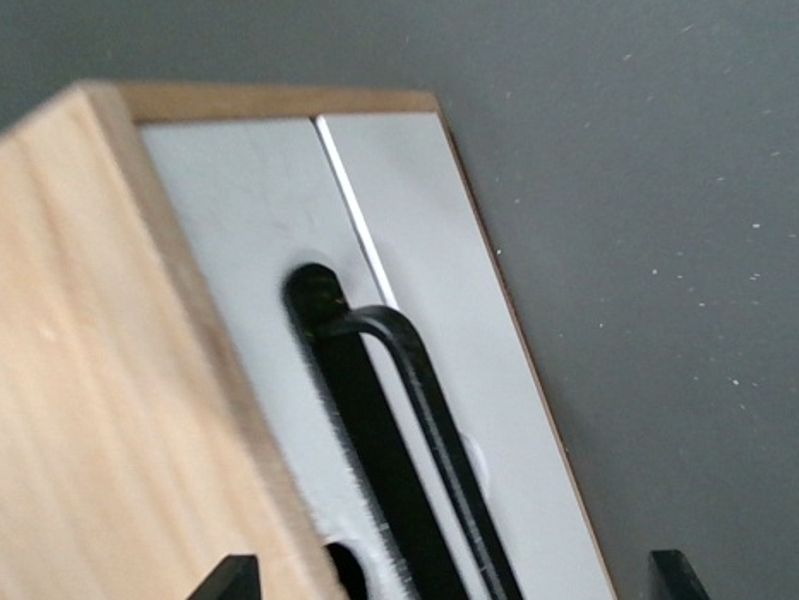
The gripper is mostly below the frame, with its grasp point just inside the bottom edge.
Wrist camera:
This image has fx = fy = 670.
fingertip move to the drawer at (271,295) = 61 mm to the left, 74 mm up and 50 mm forward
